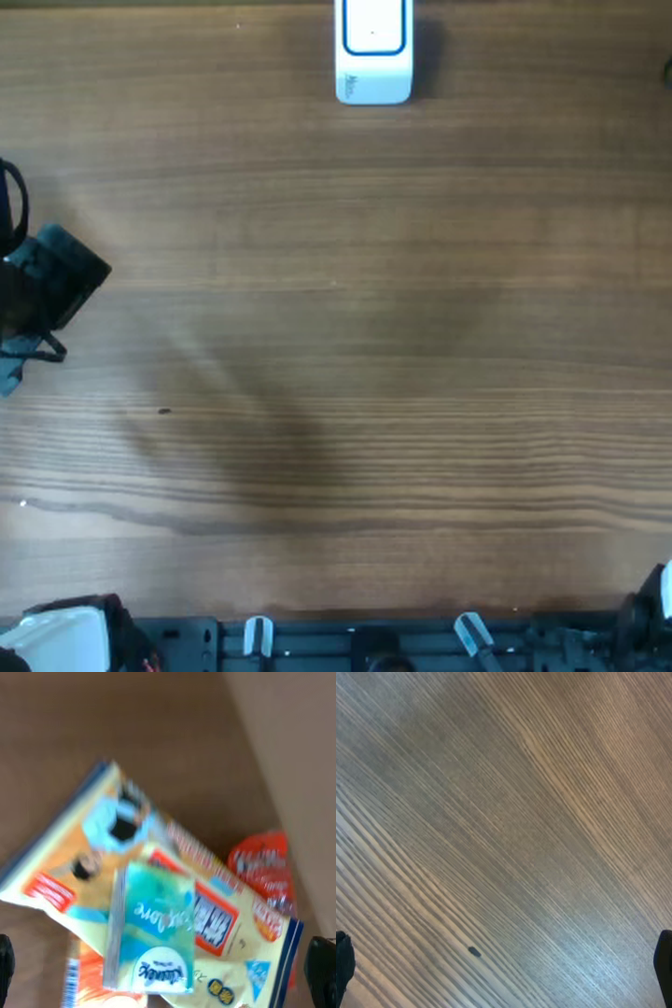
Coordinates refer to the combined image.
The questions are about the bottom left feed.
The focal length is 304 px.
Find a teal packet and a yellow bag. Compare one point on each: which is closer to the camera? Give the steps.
Teal packet: pixel (154, 929), depth ≈ 18.4 cm
Yellow bag: pixel (78, 849), depth ≈ 21.1 cm
Compare the depths: 18.4 < 21.1
Answer: teal packet
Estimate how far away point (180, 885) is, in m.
0.205
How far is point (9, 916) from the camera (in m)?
0.201
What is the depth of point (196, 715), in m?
0.347
